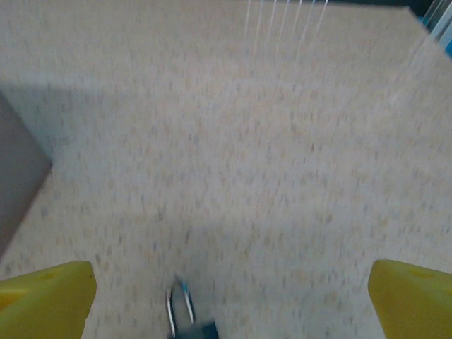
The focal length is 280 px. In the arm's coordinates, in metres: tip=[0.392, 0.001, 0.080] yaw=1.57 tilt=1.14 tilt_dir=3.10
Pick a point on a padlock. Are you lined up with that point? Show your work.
Padlock: at (181, 313)
Where the gripper would land if lowered straight down: (220, 317)
Gap right in the image ≈ -0.020 m
Gap up in the image ≈ 0.001 m
Image right, in the arm's axes = (cos(yaw), sin(yaw)) = (cos(1.57), sin(1.57)) = (0.001, 1.000)
Image up, in the arm's axes = (-sin(yaw), cos(yaw)) = (-1.000, 0.001)
Move = gap right · image right + gap up · image up = -0.020 · (0.001, 1.000) + 0.001 · (-1.000, 0.001) = (-0.001, -0.020) m
New position = tip + move = (0.392, 0.001) + (-0.001, -0.020) = (0.391, -0.019) m
Distance to move = √((-0.001)² + (-0.020)²) = 0.02002 m
Lined up (within 0.02 m)? 0.02002 ≥ 0.02, so no
